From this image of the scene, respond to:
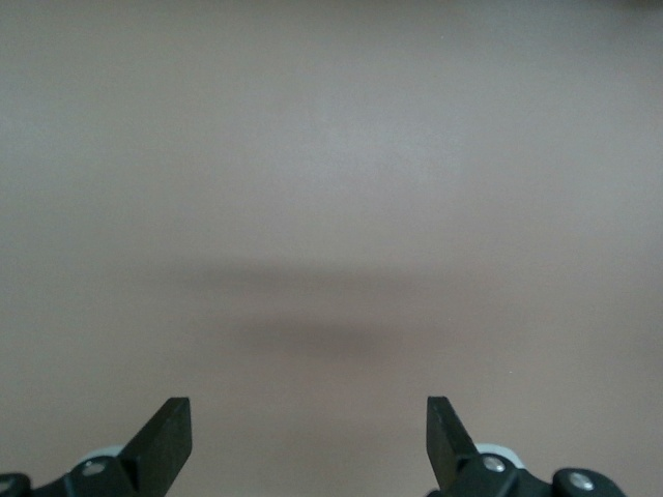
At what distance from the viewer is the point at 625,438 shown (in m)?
0.560

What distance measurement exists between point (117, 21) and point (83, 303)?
1.191 ft

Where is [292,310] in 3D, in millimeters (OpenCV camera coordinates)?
(-56, 76, 535)

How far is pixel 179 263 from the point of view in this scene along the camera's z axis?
52.7cm

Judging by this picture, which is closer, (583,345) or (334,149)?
(334,149)

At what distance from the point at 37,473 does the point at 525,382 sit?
69.3 centimetres

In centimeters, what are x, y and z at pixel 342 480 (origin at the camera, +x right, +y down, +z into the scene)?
(1.1, 32.3, 56.5)

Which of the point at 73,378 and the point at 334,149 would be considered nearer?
the point at 334,149

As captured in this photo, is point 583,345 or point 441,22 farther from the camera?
point 583,345

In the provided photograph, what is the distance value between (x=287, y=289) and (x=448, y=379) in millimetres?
251

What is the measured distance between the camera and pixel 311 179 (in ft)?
1.688

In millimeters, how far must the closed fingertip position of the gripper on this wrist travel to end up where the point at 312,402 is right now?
413

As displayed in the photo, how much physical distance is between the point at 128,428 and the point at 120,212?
29.9 centimetres

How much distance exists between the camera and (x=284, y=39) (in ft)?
1.618

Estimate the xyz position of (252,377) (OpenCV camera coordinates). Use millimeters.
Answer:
(-112, 170, 546)

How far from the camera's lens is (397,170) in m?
0.513

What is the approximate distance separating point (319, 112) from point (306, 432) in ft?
1.411

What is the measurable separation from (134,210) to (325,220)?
249mm

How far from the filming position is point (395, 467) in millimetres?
563

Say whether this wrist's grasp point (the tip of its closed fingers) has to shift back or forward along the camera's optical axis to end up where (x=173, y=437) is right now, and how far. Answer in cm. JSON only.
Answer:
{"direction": "back", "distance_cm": 2.9}

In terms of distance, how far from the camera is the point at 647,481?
56.8 cm

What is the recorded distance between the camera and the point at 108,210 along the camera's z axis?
0.518 m

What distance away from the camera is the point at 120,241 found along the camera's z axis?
52.4 cm

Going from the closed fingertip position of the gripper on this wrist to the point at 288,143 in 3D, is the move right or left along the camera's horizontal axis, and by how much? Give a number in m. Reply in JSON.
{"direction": "left", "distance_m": 0.048}

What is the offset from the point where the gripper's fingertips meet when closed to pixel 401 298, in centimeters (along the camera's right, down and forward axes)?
(9.9, -0.2, 36.9)
